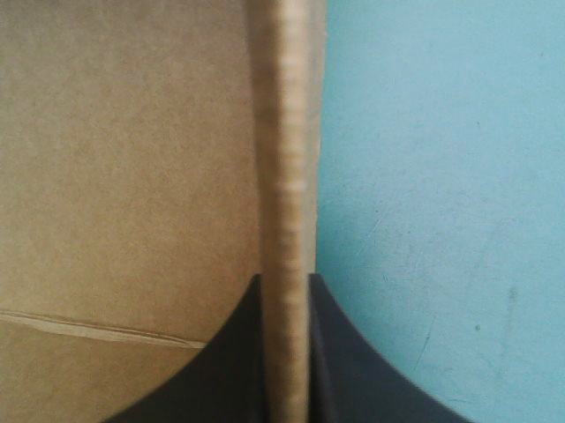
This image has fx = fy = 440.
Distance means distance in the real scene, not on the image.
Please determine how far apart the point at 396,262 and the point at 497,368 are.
10.4 cm or so.
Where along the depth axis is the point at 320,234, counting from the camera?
Roughly 38.0 cm from the viewpoint.
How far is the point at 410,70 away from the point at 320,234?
Around 17.8 cm.
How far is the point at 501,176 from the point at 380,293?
14.0 cm
